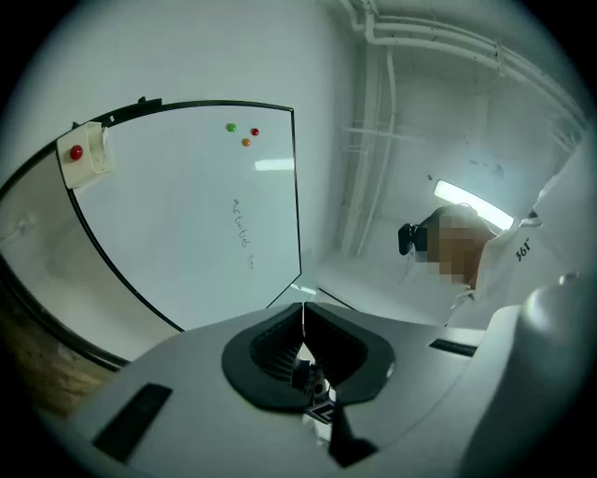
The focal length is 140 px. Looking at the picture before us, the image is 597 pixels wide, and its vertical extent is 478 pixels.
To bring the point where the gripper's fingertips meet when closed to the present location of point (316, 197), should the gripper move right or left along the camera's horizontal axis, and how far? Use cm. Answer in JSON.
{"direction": "right", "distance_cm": 20.6}

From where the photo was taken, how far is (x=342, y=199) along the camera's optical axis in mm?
2588

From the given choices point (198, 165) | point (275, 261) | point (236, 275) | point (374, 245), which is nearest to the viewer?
point (198, 165)

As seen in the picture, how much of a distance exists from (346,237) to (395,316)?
1.73m

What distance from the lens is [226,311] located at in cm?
66.8

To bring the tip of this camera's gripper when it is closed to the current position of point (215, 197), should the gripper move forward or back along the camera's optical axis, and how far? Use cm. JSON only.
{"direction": "forward", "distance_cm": 35.3}

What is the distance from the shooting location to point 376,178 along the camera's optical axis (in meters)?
2.04

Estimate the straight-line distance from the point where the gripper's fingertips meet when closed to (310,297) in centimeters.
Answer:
240.4

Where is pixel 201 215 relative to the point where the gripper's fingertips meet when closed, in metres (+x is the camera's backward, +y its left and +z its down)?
(-0.328, 0.359, -0.128)

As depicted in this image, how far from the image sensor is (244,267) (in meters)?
0.69

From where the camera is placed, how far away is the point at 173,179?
12.78 inches

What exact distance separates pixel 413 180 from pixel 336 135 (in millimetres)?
1351

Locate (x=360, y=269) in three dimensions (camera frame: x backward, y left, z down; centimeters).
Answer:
(-274.8, -125.9, 69.2)

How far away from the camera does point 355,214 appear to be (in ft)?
7.57

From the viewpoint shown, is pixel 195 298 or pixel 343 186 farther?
pixel 343 186

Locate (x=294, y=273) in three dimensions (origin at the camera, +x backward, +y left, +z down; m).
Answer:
(-1.158, 0.046, 0.311)

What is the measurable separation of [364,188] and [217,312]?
2.35 meters

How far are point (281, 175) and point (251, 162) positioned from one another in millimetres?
192

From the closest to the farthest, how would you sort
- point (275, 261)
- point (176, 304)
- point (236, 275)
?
point (176, 304) → point (236, 275) → point (275, 261)

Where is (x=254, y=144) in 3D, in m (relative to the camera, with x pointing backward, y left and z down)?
(-0.502, 0.186, -0.376)

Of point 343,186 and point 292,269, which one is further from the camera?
point 343,186

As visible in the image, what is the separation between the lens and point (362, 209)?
2.44m

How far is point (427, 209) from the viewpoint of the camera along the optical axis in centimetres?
175.9

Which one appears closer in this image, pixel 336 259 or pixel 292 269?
pixel 292 269

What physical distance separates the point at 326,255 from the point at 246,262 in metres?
2.46

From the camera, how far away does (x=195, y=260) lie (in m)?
0.47

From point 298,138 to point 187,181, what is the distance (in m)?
1.05
